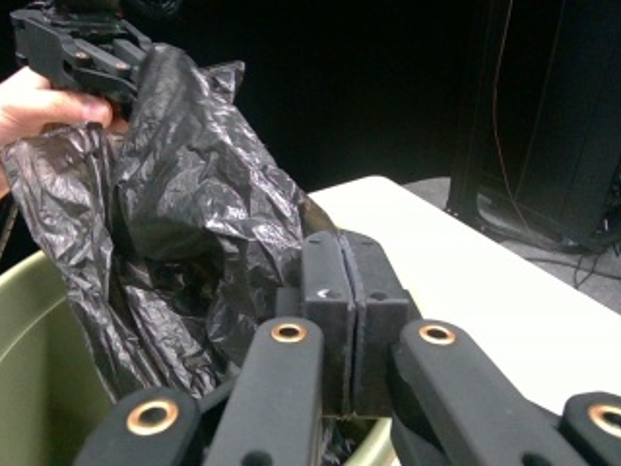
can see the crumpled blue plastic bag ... No
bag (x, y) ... (175, 233)
